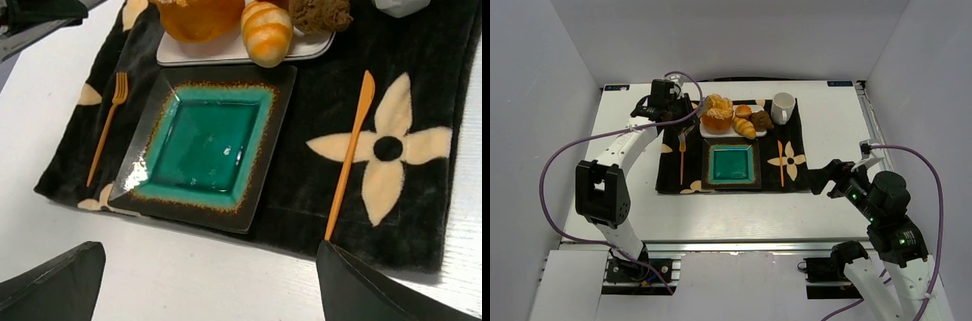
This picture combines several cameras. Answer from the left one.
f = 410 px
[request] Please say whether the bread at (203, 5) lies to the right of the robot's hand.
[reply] No
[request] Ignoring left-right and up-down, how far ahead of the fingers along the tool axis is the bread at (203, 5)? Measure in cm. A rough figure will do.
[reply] 40 cm more.
